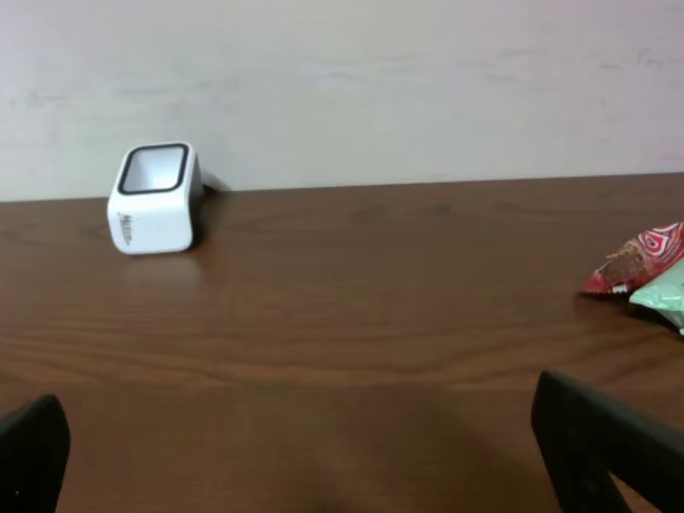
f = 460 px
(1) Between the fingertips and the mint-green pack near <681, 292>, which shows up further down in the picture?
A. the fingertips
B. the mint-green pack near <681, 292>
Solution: A
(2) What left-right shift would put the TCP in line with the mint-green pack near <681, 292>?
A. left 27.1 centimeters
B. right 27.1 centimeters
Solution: B
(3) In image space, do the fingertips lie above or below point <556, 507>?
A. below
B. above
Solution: B
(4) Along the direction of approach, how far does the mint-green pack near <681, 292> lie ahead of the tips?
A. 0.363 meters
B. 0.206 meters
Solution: B
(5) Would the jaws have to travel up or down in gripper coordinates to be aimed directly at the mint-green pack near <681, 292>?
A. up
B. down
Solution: B
